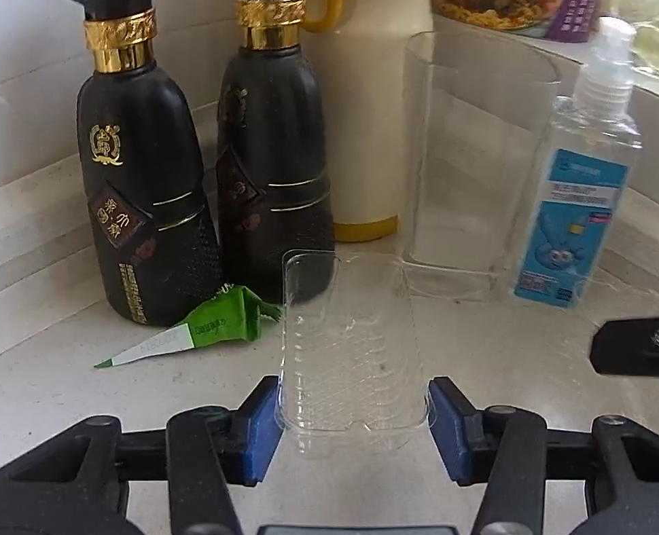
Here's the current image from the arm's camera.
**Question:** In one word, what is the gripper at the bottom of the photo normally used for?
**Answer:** Grasping

**Question:** What's the distance from my viewpoint to the spray bottle near (580, 191)?
**Answer:** The spray bottle near (580, 191) sits about 187 mm away.

**Question:** What's the distance between the spray bottle near (580, 191) and the spot at pixel (238, 271)?
**Answer:** It's about 153 mm.

**Question:** closer one? the spot at pixel (438, 506) / the spot at pixel (73, 493)
**Answer:** The spot at pixel (73, 493) is closer.

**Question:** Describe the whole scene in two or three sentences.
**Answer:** A black gripper with blue fingertips is positioned around a clear plastic tray above a pale surface. Behind it stand two dark bottles with gold necks, a cream container with a yellow base, a tall clear container and a clear bottle with a blue label. A crumpled green and white wrapper lies on the surface near the dark bottles.

**Question:** In this image, which is closer: the spot at pixel (545, 20) or the spot at pixel (141, 149)?
**Answer:** The spot at pixel (141, 149) sits closer.

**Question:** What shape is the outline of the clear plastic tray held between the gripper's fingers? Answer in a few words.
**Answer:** Rectangle with rounded corners

